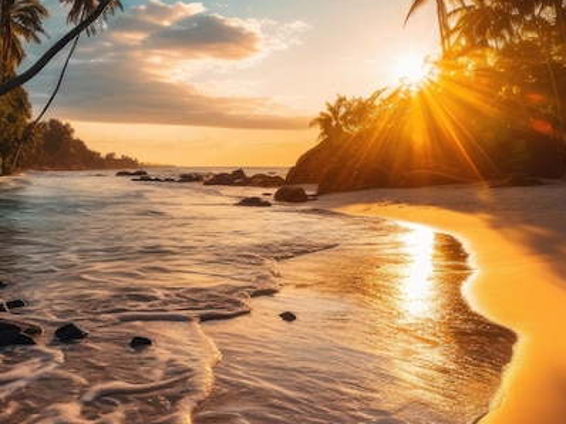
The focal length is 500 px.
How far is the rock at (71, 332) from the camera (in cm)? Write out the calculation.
Opposite edges: (55, 336), (86, 331)
True size ≈ 33.0 cm
Size in pixels = √((86 - 55)² + (336 - 331)²) = 31 px
Depth = focal length × true size / size in pixels = 500 × 33.0 / 31 = 532.3 cm
